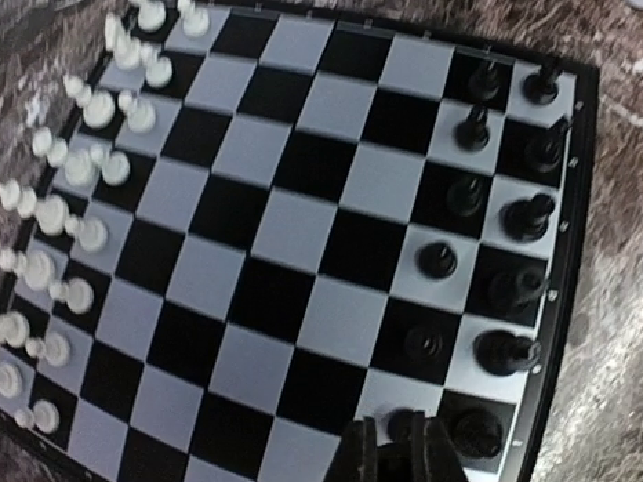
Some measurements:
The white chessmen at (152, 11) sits 0.24 m from the camera.
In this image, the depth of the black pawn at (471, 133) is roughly 0.21 m.
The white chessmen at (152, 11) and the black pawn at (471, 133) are 0.20 m apart.
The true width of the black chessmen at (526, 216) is 0.02 m.
